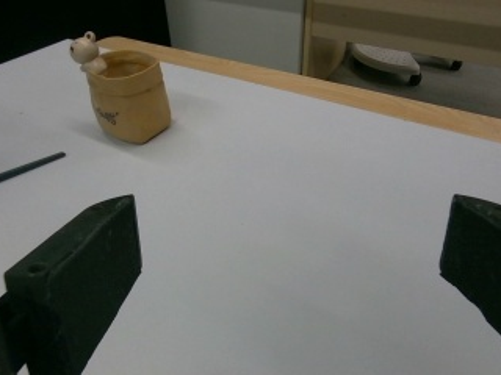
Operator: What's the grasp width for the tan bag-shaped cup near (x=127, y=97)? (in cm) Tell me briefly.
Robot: 7.4 centimeters or so.
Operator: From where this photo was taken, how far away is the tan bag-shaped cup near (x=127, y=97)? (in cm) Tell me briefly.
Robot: Looks like 33.2 centimeters.
